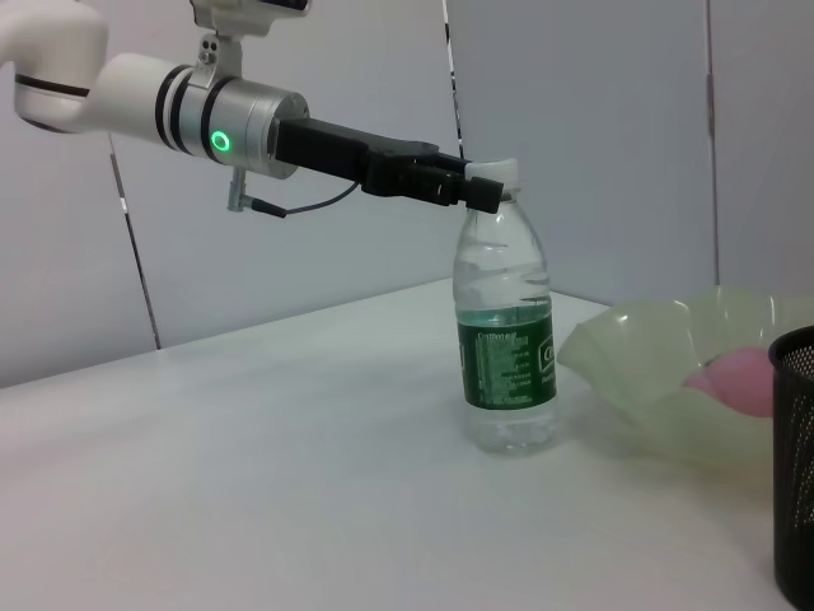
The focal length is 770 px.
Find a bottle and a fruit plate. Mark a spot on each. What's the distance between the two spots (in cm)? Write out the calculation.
Bottle: pixel (501, 267), depth ≈ 45.2 cm
Fruit plate: pixel (640, 349), depth ≈ 54.8 cm
Offset across the image ≈ 12.1 cm
Depth offset = 54.8 - 45.2 = 9.6 cm
Distance = sqrt(offset across the image^2 + depth offset^2) = sqrt(12.1^2 + 9.6^2) = 15.4 cm
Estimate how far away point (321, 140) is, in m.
0.47
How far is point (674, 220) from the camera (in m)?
0.67
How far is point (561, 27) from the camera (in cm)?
73.2
